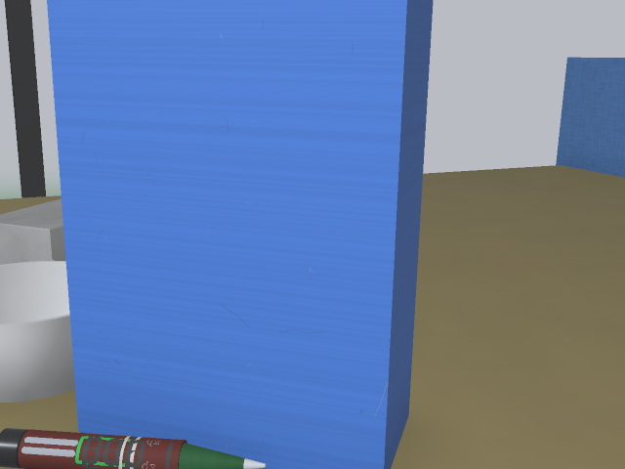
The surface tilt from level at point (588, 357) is 0°.
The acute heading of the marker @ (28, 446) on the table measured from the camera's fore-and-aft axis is 85°.
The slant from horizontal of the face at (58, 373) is 68°.
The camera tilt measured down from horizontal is 14°.
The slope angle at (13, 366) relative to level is 74°.
